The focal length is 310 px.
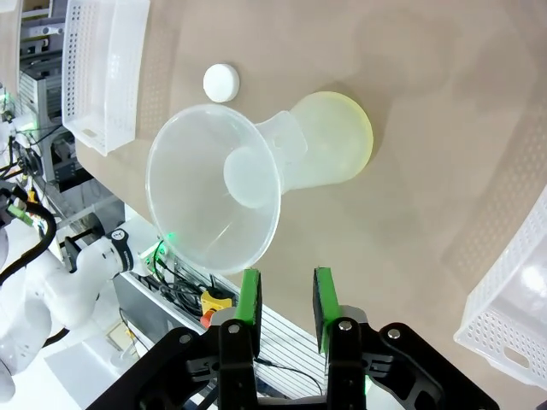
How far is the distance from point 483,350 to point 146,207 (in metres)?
0.629

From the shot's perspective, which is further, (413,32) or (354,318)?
(413,32)

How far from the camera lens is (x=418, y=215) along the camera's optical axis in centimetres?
33.1

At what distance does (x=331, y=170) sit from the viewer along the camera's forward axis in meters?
0.282

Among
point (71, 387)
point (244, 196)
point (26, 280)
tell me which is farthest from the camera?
point (71, 387)

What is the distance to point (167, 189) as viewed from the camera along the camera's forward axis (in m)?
0.204

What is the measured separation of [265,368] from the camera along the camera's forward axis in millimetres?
867

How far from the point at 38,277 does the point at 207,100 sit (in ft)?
1.966

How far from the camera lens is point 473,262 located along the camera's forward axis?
1.020 feet

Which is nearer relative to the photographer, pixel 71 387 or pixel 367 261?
pixel 367 261

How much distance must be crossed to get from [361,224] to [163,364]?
1.059ft

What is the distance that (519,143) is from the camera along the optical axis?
241 millimetres

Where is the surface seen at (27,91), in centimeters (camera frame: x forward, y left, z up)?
(118.2, 131.4, 63.2)

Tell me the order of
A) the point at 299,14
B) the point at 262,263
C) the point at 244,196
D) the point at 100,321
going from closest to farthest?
1. the point at 244,196
2. the point at 299,14
3. the point at 262,263
4. the point at 100,321

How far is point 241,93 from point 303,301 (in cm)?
32.6

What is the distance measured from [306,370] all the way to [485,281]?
61.5cm

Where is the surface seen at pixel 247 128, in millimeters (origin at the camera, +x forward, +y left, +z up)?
(159, 14, 43)

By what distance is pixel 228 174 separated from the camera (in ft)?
0.750

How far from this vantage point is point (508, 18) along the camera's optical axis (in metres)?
0.198

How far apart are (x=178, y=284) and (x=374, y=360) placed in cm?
85.8

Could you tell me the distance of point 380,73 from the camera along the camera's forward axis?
0.966 ft

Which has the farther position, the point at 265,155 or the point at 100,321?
the point at 100,321

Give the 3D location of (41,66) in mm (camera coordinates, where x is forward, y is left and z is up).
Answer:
(1272, 1337, 828)
